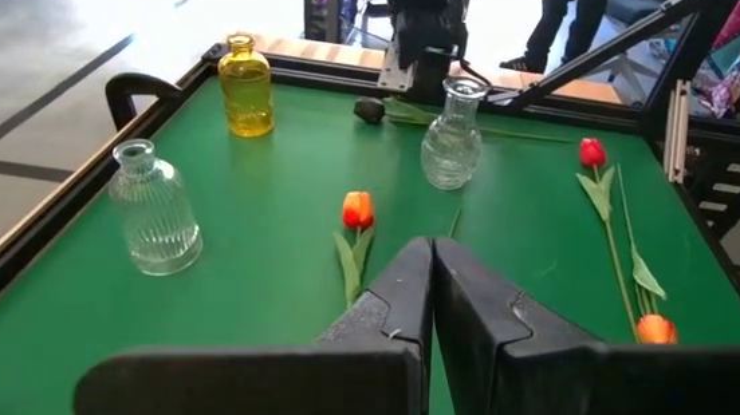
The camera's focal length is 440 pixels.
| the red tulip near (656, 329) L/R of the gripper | right |
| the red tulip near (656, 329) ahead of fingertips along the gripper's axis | 9 in |
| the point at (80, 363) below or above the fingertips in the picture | below |
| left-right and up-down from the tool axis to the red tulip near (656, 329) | right by 9 in, then down by 8 in |
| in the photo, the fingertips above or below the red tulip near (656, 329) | above |
